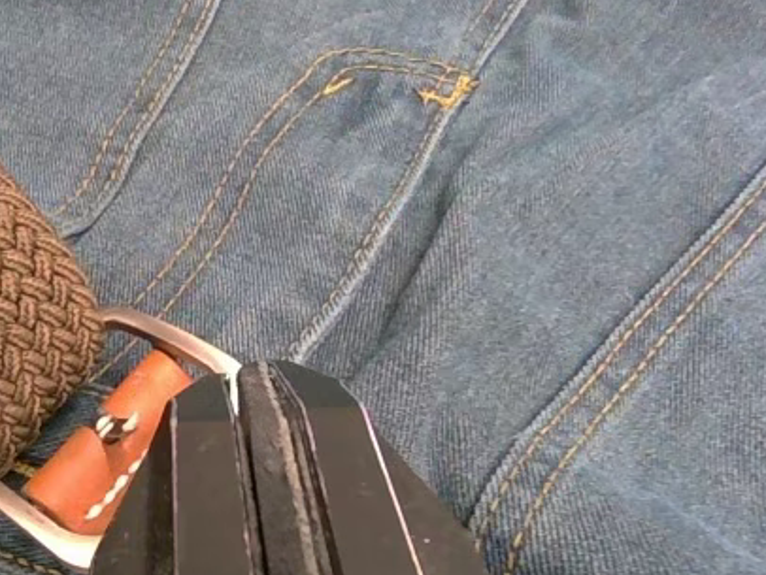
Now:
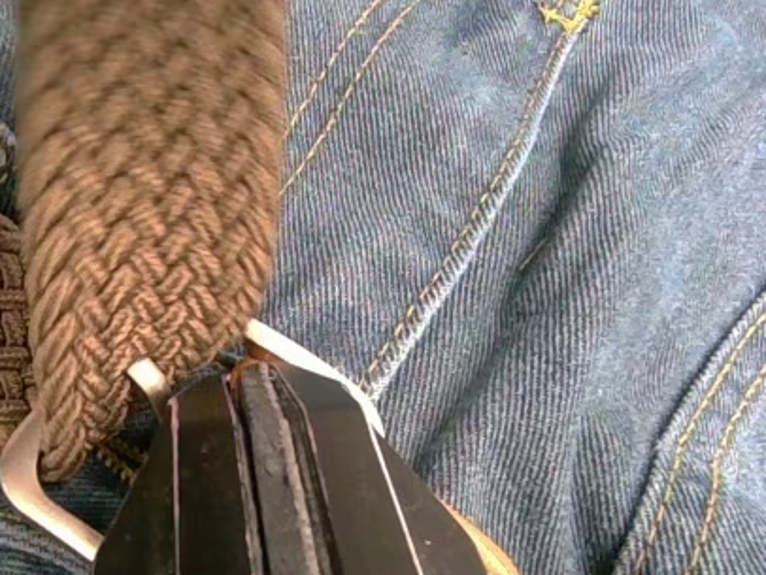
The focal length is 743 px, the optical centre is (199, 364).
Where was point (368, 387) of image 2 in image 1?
hidden
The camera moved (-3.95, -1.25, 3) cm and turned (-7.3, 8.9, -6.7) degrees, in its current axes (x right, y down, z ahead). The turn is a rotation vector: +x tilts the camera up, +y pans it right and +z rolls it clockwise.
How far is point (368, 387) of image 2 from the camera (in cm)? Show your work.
Match in image 1: hidden, so can't triangulate
Depth ≈ 11.5 cm
